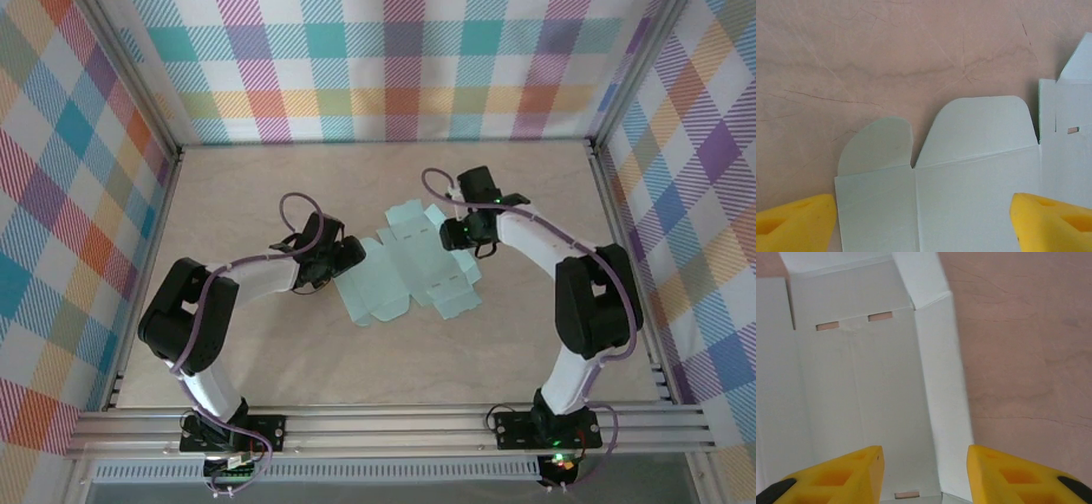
Measured from the fingertips, the sheet at (976, 173) is 6 cm away.
